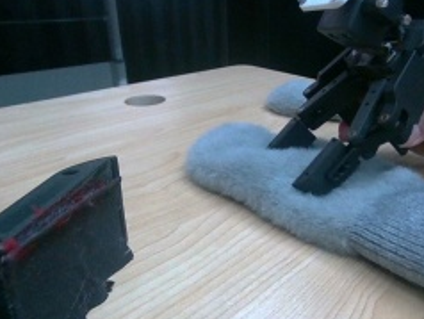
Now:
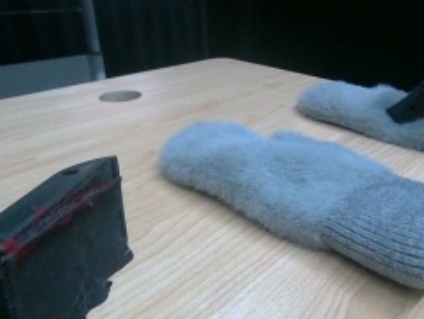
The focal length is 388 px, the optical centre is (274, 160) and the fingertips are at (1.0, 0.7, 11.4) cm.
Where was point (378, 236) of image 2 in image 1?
[406, 241]
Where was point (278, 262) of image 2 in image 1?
[303, 263]
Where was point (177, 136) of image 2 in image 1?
[202, 139]
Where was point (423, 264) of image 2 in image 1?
out of view
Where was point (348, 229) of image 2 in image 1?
[375, 234]
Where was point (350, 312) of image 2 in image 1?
[375, 314]
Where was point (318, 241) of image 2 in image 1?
[345, 246]
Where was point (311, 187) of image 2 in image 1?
[337, 193]
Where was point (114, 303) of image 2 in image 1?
[142, 298]
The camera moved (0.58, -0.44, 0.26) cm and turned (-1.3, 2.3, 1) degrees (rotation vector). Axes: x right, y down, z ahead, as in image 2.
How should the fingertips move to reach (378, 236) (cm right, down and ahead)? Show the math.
Same point in image 1: (406, 241)
Lens distortion: small, but the point shifts too little to triangulate reliably
Depth by eye ~ 19.2 cm
Right of the camera = (x - centre x) * depth / focal length = (378 - 274) * 19.2 / 388 = 5.1 cm
Down from the camera = (y - centre y) * depth / focal length = (236 - 160) * 19.2 / 388 = 3.8 cm
From the fingertips = (right, down, depth) - fingertips = (5.1, 3.8, 19.2) - (1.0, 0.7, 11.4) = (4.1, 3.1, 7.8) cm
Would closing now pinch that exact spot? no
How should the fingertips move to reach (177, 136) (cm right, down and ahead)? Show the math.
Same point in image 1: (202, 139)
Lens distortion: small
With the camera's turn undone = (202, 139) rotated by (1.3, -2.3, -1) degrees = (185, 131)
Parallax in x = 185 - 177 = 8 px, too small to triangulate
Depth by eye ~ 30.0 cm
Right of the camera = (x - centre x) * depth / focal length = (177 - 274) * 30.0 / 388 = -7.5 cm
Down from the camera = (y - centre y) * depth / focal length = (136 - 160) * 30.0 / 388 = -1.9 cm
From the fingertips = (right, down, depth) - fingertips = (-7.5, -1.9, 30.0) - (1.0, 0.7, 11.4) = (-8.5, -2.6, 18.6) cm
Would closing now pinch that exact spot? no
